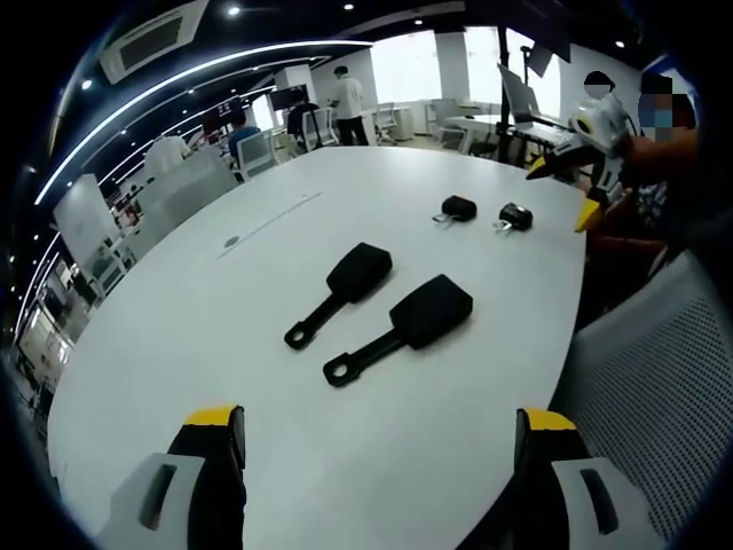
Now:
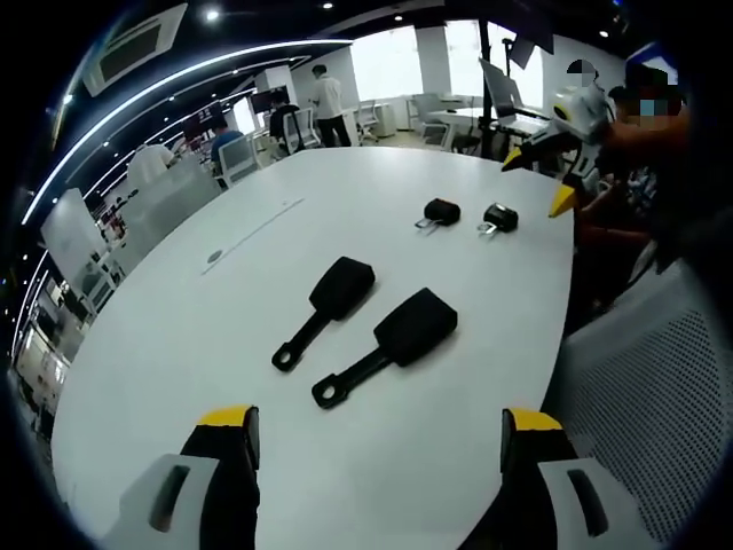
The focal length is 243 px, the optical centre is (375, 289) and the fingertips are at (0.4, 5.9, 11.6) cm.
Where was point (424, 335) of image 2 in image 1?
[439, 319]
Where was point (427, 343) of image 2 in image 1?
[442, 327]
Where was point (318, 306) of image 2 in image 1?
[335, 288]
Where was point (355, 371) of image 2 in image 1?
[368, 351]
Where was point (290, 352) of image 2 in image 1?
[303, 331]
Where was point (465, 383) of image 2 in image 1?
[478, 369]
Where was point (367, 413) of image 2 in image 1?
[379, 393]
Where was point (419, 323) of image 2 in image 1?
[435, 308]
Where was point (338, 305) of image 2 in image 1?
[354, 288]
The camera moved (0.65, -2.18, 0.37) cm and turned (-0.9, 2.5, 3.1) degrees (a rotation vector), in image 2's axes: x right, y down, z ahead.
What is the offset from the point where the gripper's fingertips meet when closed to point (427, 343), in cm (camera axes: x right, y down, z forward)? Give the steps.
Same point in image 1: (442, 327)
Lens distortion: small
With the camera's turn undone = (442, 327) rotated by (0.9, -2.5, -3.1) degrees = (432, 319)
Shift in y = 319 - 343 = -24 px
Pixels from centre = 319 - 289 = 30 px
Depth = (focal length · move down - pixels from centre · move ahead) / shift = (243 · (-2.18) - 30 · 0.37) / (-24) = (-529.74 - 11.1) / (-24) = -540.84 / (-24) = 22.5 cm
Right of the camera ≈ 5.0 cm
Down from the camera ≈ 5.1 cm
From the fingertips = (right, down, depth) - fingertips = (5.0, 5.1, 22.5) - (0.4, 5.9, 11.6) = (4.6, -0.8, 10.9) cm
Between the fingers? no
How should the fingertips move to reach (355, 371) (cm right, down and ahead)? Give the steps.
Same point in image 1: (368, 351)
Lens distortion: too large to triangulate
Depth ≈ 22.1 cm
Right of the camera ≈ -1.9 cm
Down from the camera ≈ 7.8 cm
From the fingertips = (right, down, depth) - fingertips = (-1.9, 7.8, 22.1) - (0.4, 5.9, 11.6) = (-2.3, 1.9, 10.5) cm
Between the fingers? no
